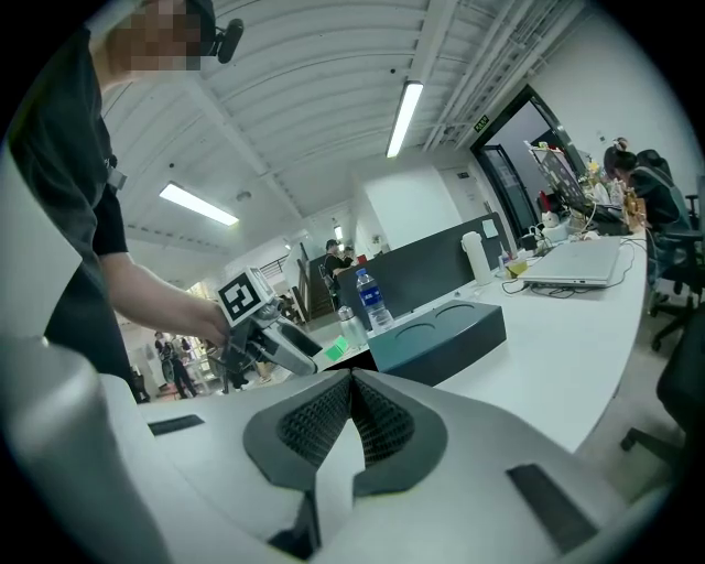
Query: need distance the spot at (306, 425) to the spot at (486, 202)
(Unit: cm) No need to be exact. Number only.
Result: 422
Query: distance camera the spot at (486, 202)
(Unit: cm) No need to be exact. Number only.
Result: 270
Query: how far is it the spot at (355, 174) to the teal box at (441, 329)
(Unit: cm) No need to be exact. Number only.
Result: 295
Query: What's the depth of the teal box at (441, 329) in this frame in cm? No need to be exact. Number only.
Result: 27
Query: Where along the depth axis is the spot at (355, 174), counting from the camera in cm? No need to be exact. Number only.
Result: 250
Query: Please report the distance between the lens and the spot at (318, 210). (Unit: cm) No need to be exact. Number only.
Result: 345
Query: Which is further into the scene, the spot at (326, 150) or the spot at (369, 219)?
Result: spot at (369, 219)
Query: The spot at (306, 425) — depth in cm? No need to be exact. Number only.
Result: 6
